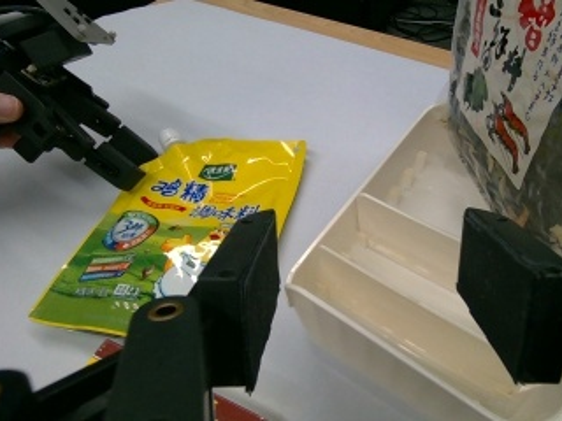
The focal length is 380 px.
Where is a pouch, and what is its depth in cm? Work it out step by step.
Pixel: (183, 230)
Opposite edges: (29, 313), (299, 140)
Size in pixels = √((299 − 29)² + (313 − 140)²) = 321 px
True size ≈ 24.2 cm
Distance from the camera = focal length × true size ÷ size in pixels = 380 × 24.2 ÷ 321 = 28.6 cm
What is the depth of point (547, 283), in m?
0.069
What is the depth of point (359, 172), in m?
0.350
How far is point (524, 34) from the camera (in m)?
0.184
